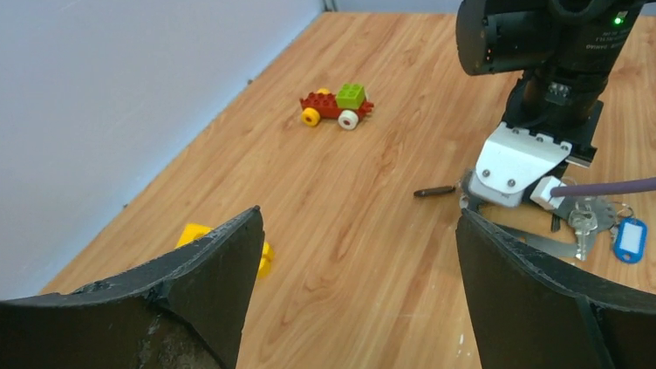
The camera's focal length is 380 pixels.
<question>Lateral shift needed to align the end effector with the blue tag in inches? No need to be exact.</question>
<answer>10 inches right</answer>
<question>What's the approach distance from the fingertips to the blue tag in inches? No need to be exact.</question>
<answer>3 inches</answer>
